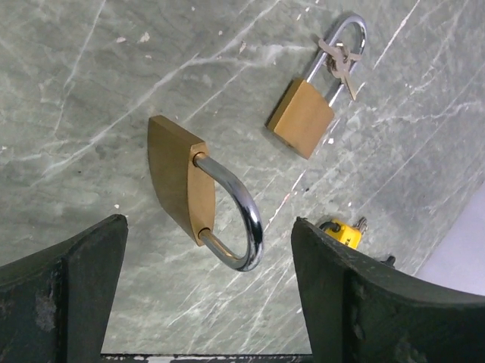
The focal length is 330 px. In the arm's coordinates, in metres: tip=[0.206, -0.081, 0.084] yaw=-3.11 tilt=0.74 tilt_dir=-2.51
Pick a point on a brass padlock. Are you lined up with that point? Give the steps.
Brass padlock: pixel (186, 172)
Spot straight below the gripper: (137, 162)
Gap right in the picture ≈ 0.008 m
Gap up in the picture ≈ 0.010 m, after correcting for the viewing angle (in raw pixels, the point is below the landing spot)
Picture right, in the arm's axes = (cos(yaw), sin(yaw)) = (cos(-3.11), sin(-3.11)) = (-1.000, -0.032)
Picture up, in the arm's axes = (-sin(yaw), cos(yaw)) = (0.032, -1.000)
Move = gap right * picture right + gap up * picture up = 0.008 * (-1.000, -0.032) + 0.010 * (0.032, -1.000) = (-0.008, -0.010) m
Target = tip + move = (0.206, -0.081) + (-0.008, -0.010) = (0.198, -0.091) m
Distance to move = sqrt((-0.008)^2 + (-0.010)^2) = 0.013 m
Lined up (within 0.02 m)? 0.013 < 0.02, so yes
